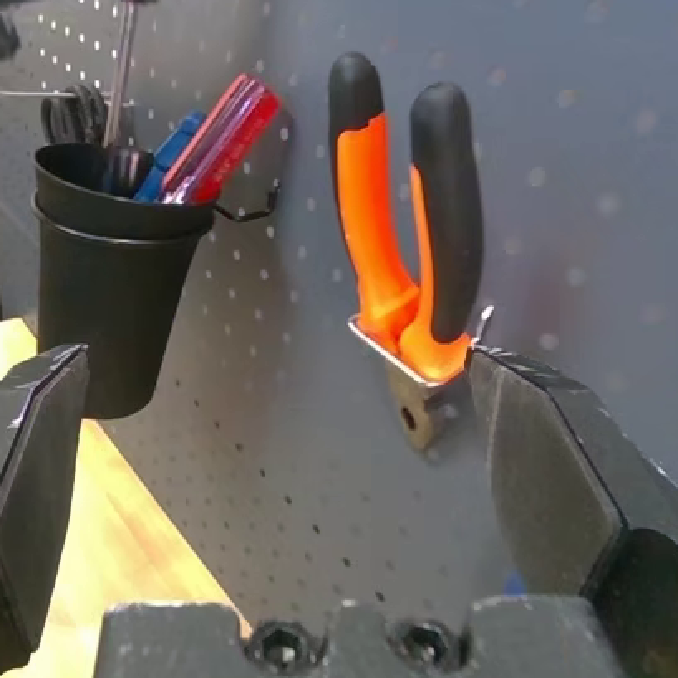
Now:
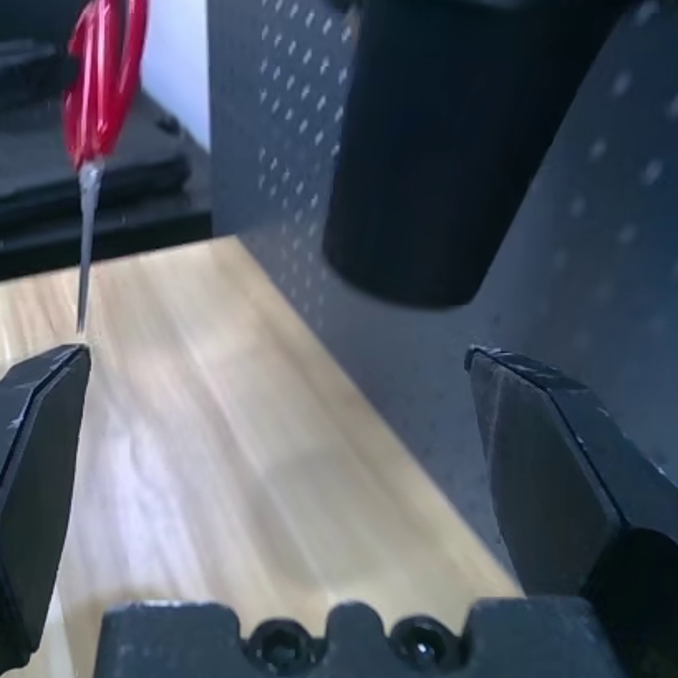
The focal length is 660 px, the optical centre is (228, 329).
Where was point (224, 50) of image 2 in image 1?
[1, 161]
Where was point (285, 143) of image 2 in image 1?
hidden
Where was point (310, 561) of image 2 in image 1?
[79, 609]
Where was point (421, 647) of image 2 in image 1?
on the gripper
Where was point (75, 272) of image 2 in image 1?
out of view
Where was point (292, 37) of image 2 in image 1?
hidden
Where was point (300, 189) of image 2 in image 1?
hidden
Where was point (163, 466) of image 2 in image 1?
out of view
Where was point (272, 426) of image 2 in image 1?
hidden
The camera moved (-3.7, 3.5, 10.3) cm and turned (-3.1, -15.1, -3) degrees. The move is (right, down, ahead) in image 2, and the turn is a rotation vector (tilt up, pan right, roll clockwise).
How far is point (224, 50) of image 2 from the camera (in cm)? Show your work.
Same point in image 1: (1, 161)
Lens distortion: small
With the camera's turn undone = (1, 161) rotated by (3.1, 15.1, 3) degrees = (191, 125)
Shift in y = 125 - 50 = 75 px
Pixels from centre = 125 - 329 = -204 px
Depth = (focal length * move down - pixels from centre * move ahead) / shift = (660 * 3.5 - (-204) * 10.3) / 75 = (2310 - (-2101.2)) / 75 = 4411.2 / 75 = 58.8 cm
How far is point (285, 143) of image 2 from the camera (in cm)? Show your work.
Same point in image 1: hidden, so can't triangulate
Depth ~ 51.0 cm
